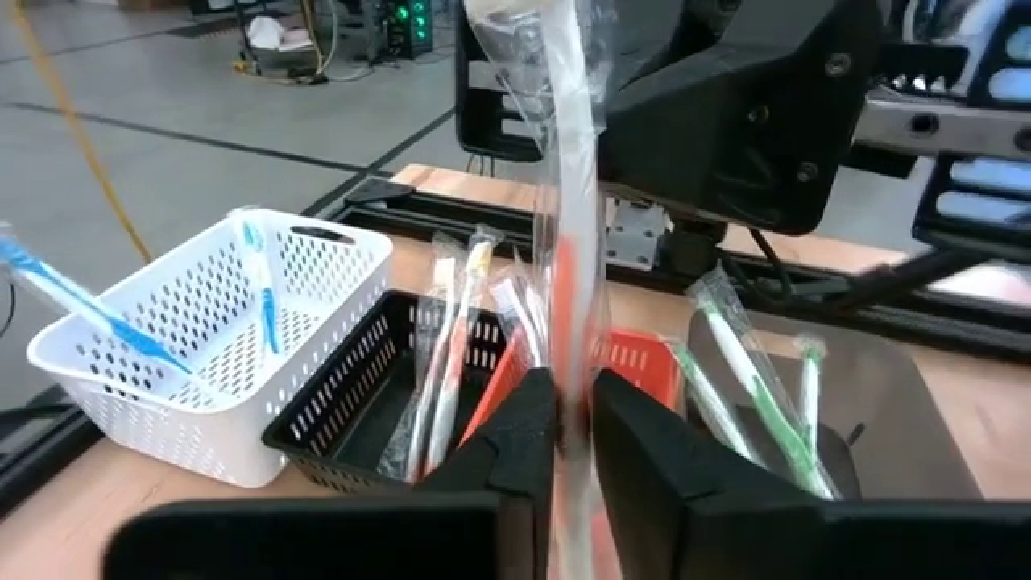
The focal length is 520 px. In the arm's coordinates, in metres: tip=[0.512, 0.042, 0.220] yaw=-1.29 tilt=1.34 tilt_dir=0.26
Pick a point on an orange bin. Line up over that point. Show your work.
Orange bin: pixel (635, 355)
Going straight down, the gripper lands at: (567, 386)
Gap right in the image ≈ 0.081 m
Gap up in the image ≈ 0.207 m
Image right, in the arm's axes = (cos(yaw), sin(yaw)) = (cos(-1.29), sin(-1.29)) = (0.277, -0.961)
Image up, in the arm's axes = (-sin(yaw), cos(yaw)) = (0.961, 0.277)
Move = gap right × image right + gap up × image up = 0.081 × (0.277, -0.961) + 0.207 × (0.961, 0.277) = (0.221, -0.021) m
New position = tip + move = (0.512, 0.042) + (0.221, -0.021) = (0.733, 0.021) m
Length of the move = √(0.221² + (-0.021)²) = 0.222 m
Lined up before the move (within 0.02 m)? 0.222 ≥ 0.02, so no
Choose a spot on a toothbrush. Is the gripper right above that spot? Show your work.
Toothbrush: pixel (248, 232)
Going straight down, the gripper lands at: (567, 386)
Gap right in the image ≈ -0.218 m
Gap up in the image ≈ 0.293 m
Image right, in the arm's axes = (cos(yaw), sin(yaw)) = (cos(-1.29), sin(-1.29)) = (0.277, -0.961)
Image up, in the arm's axes = (-sin(yaw), cos(yaw)) = (0.961, 0.277)
Move = gap right × image right + gap up × image up = -0.218 × (0.277, -0.961) + 0.293 × (0.961, 0.277) = (0.221, 0.291) m
New position = tip + move = (0.512, 0.042) + (0.221, 0.291) = (0.733, 0.333) m
Length of the move = √(0.221² + 0.291²) = 0.365 m
Lined up (within 0.02 m)? 0.365 ≥ 0.02, so no
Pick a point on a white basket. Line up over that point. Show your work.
White basket: pixel (184, 300)
Going straight down, the gripper lands at: (567, 386)
Gap right in the image ≈ -0.251 m
Gap up in the image ≈ 0.240 m
Image right, in the arm's axes = (cos(yaw), sin(yaw)) = (cos(-1.29), sin(-1.29)) = (0.277, -0.961)
Image up, in the arm's axes = (-sin(yaw), cos(yaw)) = (0.961, 0.277)
Move = gap right × image right + gap up × image up = -0.251 × (0.277, -0.961) + 0.240 × (0.961, 0.277) = (0.161, 0.308) m
New position = tip + move = (0.512, 0.042) + (0.161, 0.308) = (0.673, 0.350) m
Length of the move = √(0.161² + 0.308²) = 0.348 m
Lined up before the move (within 0.02 m)? 0.348 ≥ 0.02, so no
